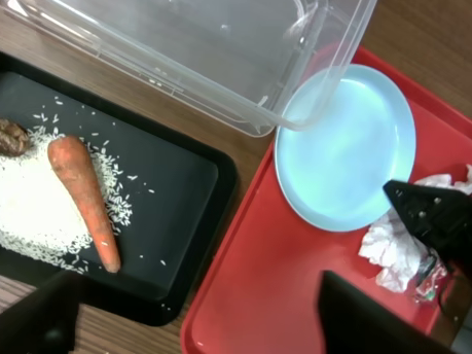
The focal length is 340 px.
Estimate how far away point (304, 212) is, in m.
0.38
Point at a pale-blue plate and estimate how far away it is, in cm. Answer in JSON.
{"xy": [338, 158], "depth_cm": 39.2}
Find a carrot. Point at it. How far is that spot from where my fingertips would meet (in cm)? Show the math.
Where the fingertips would meet: pixel (198, 287), depth: about 9.5 cm
Carrot: pixel (69, 156), depth: about 30.3 cm
Ahead = object depth - fingertip depth = 30.3 - 9.5 = 20.8 cm
Right of the fingertips: about -11.9 cm
Down from the fingertips: about -4.5 cm
Total distance = sqrt(ahead^2 + right^2 + down^2) = sqrt(20.8^2 + (-11.9)^2 + (-4.5)^2) = 24.4 cm
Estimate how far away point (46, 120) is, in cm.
33.4
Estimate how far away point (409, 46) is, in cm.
41.0
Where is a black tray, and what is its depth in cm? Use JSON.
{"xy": [2, 87], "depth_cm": 32.6}
